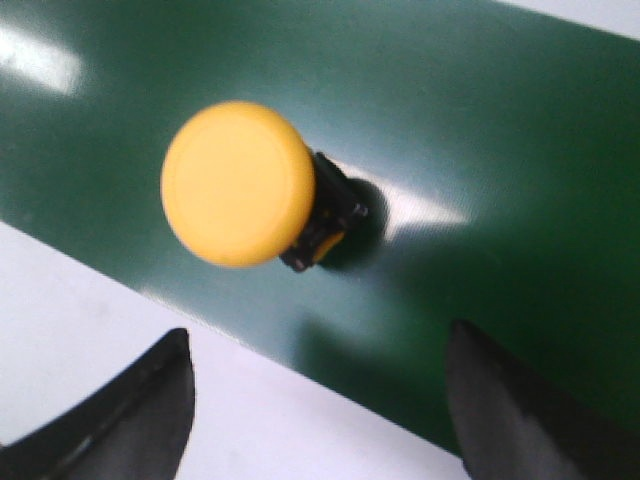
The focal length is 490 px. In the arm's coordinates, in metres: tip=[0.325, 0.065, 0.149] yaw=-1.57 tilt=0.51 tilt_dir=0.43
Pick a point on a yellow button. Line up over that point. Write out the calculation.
Yellow button: pixel (238, 180)
Going straight down, the gripper lands at: (370, 331)
Gap right in the picture ≈ -0.018 m
Gap up in the picture ≈ 0.042 m
Picture right, in the arm's axes = (cos(yaw), sin(yaw)) = (cos(-1.57), sin(-1.57)) = (0.001, -1.000)
Picture up, in the arm's axes = (-sin(yaw), cos(yaw)) = (1.000, 0.001)
Move = gap right × picture right + gap up × picture up = -0.018 × (0.001, -1.000) + 0.042 × (1.000, 0.001) = (0.042, 0.018) m
Target = tip + move = (0.325, 0.065) + (0.042, 0.018) = (0.367, 0.083) m
Length of the move = √(0.042² + 0.018²) = 0.046 m
Lined up already (within 0.02 m)? 0.046 ≥ 0.02, so no
